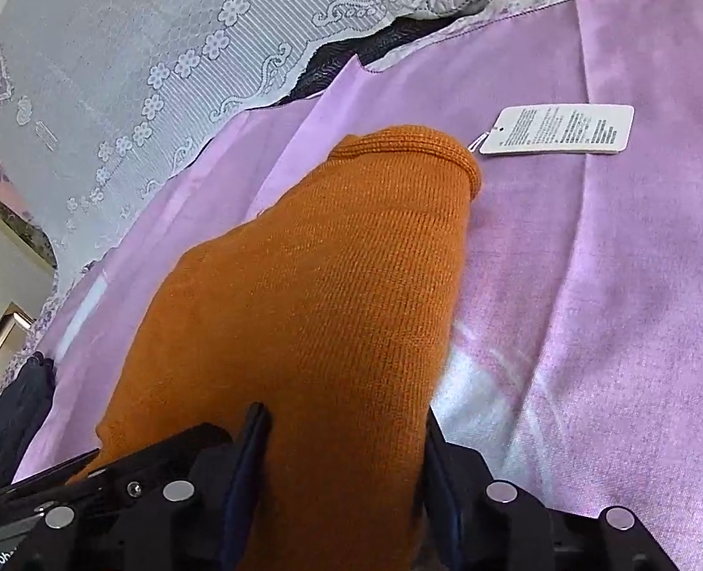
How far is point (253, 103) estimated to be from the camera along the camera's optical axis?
0.556 metres

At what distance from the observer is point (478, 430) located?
11.8cm

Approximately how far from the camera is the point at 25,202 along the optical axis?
2.713 feet

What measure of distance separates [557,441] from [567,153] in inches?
5.28

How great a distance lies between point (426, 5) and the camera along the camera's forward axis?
399 mm

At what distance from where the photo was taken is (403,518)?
3.28 inches

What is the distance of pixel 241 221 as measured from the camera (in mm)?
347

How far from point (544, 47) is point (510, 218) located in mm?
148

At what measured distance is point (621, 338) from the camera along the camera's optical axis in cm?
10.6

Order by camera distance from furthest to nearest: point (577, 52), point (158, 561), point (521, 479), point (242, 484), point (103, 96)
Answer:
point (103, 96) → point (577, 52) → point (521, 479) → point (242, 484) → point (158, 561)

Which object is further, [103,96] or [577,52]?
[103,96]

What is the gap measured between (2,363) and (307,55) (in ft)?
5.395

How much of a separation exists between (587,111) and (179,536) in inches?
9.15

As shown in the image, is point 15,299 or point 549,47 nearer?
point 549,47

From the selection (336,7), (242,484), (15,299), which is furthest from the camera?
(15,299)

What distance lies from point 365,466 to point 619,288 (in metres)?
0.099

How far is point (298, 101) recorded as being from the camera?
0.467 metres

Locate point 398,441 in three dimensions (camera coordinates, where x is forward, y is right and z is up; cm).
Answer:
(8.9, 1.1, -3.5)

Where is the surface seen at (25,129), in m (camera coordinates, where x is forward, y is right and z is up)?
(0.660, -0.723, 0.364)

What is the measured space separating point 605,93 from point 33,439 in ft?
1.902

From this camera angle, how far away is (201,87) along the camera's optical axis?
0.555 m

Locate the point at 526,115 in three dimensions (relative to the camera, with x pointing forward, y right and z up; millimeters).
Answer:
(201, 97, 95)

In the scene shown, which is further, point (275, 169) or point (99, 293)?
point (99, 293)
